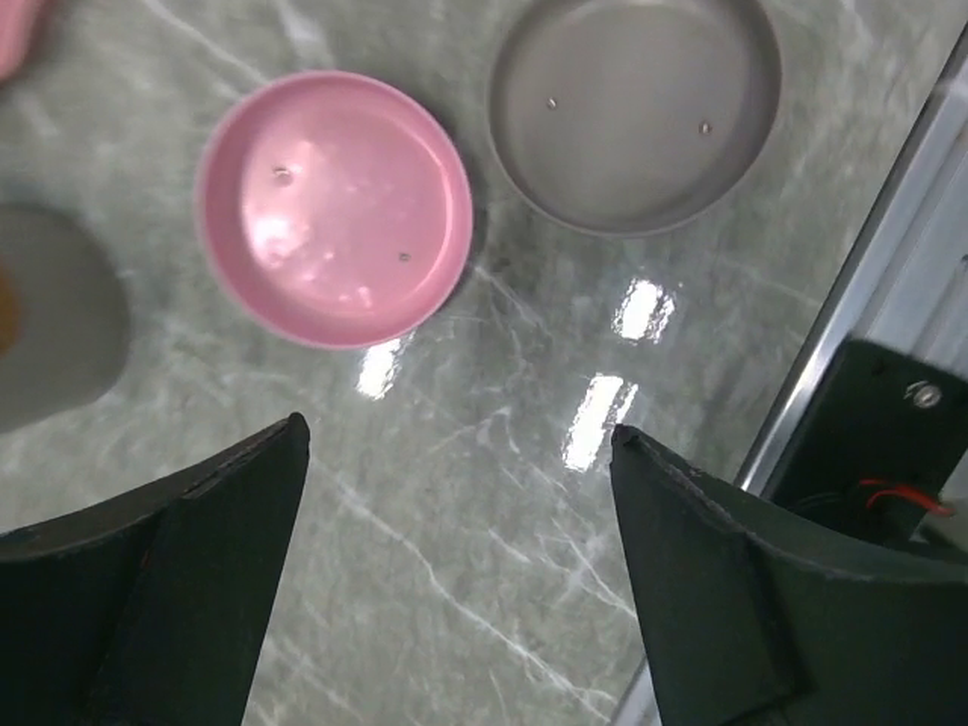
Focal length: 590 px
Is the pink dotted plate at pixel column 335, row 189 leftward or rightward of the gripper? Left.
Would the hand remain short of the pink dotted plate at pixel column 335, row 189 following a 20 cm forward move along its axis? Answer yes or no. No.
